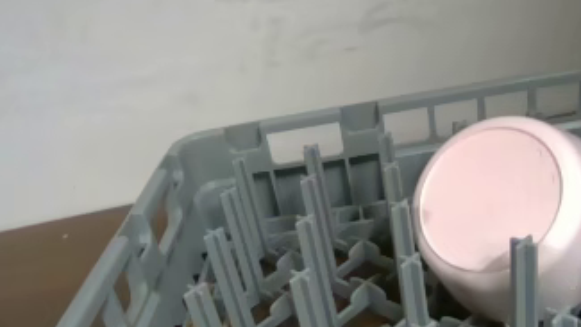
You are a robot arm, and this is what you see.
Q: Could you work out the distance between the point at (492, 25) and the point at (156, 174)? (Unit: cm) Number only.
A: 37.2
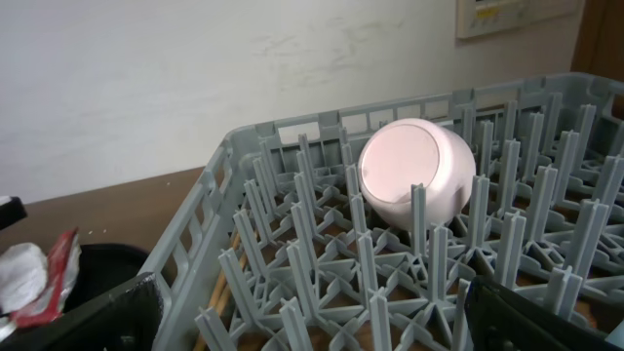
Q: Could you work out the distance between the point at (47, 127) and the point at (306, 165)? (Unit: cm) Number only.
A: 50.9
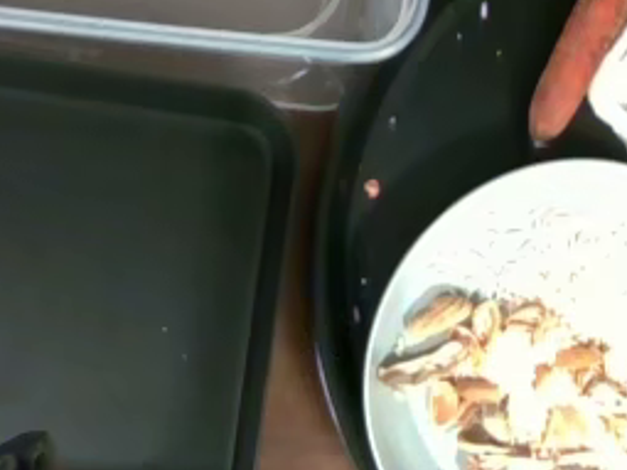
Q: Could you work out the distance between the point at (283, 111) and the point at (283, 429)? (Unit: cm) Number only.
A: 13.3
